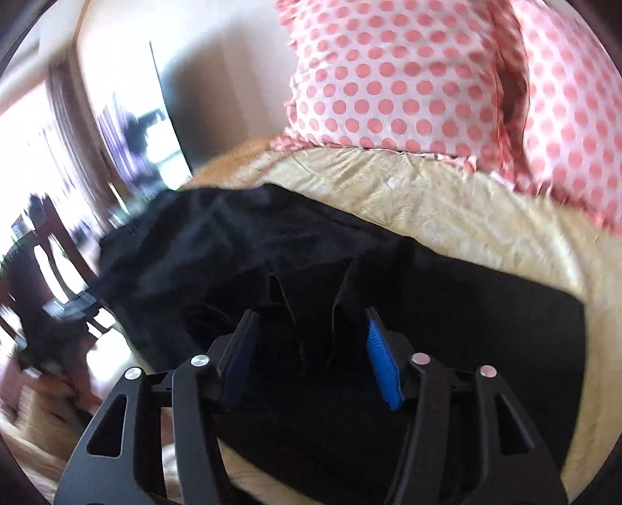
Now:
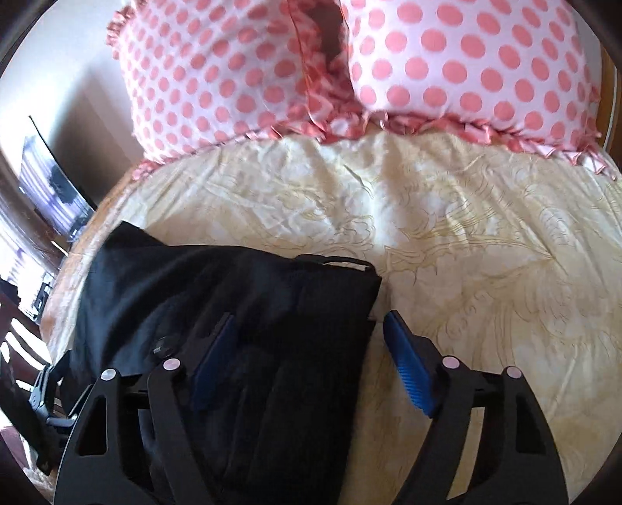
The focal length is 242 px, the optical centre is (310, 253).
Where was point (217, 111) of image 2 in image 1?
[419, 122]
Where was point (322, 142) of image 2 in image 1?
[513, 189]
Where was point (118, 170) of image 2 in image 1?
[229, 137]
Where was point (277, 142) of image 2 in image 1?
[472, 174]
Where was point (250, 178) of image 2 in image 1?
[465, 196]
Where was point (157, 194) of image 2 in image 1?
[337, 172]
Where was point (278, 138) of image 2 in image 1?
[472, 171]
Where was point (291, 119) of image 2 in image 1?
[484, 159]
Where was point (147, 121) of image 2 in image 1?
[324, 96]
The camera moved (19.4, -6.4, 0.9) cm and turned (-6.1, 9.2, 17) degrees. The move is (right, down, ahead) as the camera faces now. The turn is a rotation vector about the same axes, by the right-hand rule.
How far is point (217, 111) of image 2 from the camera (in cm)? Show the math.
Match in image 1: (419, 122)
Lens distortion: too large to triangulate
Depth ≈ 30.4 cm
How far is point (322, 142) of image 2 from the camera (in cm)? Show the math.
Match in image 1: (513, 189)
Lens distortion: too large to triangulate
Depth ≈ 26.1 cm
